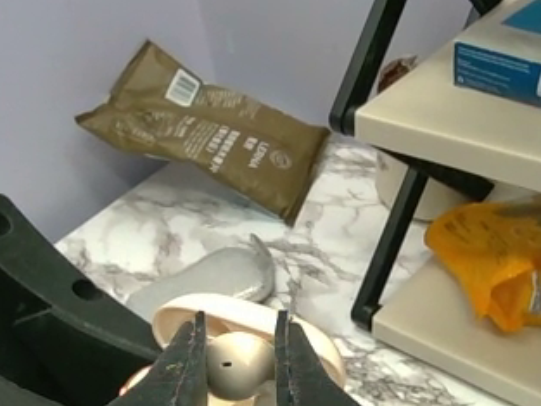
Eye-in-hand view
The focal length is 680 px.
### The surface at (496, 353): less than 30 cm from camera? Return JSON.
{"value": false}

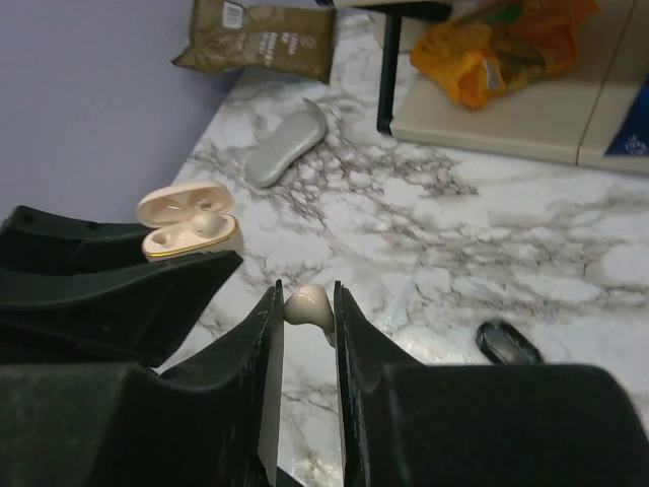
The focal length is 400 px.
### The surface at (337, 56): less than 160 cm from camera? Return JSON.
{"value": true}

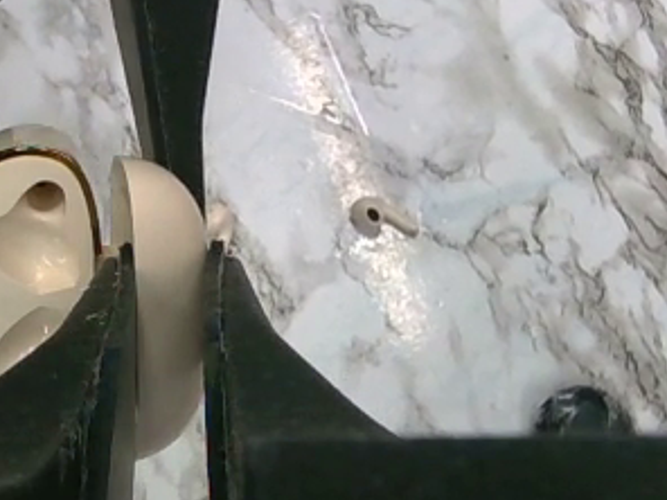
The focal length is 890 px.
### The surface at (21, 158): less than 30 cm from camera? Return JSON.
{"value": true}

